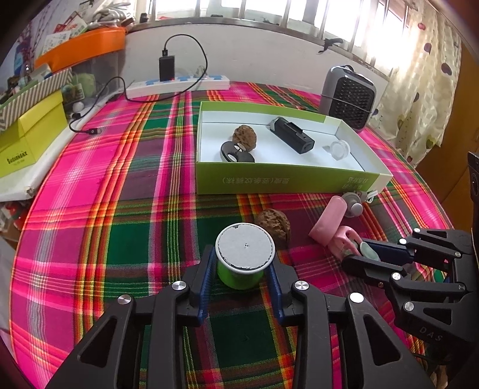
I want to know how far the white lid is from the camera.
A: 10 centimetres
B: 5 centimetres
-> A
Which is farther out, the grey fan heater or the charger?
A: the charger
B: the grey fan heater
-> A
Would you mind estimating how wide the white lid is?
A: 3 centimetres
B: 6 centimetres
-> A
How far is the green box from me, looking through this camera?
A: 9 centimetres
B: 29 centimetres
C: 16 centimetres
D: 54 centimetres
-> C
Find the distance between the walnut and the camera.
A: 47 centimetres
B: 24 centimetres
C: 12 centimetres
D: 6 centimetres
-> C
